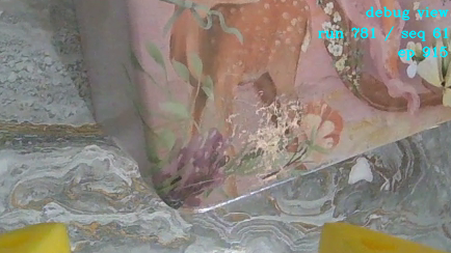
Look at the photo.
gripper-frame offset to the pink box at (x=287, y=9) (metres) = 0.028 right, 0.042 up and 0.052 forward
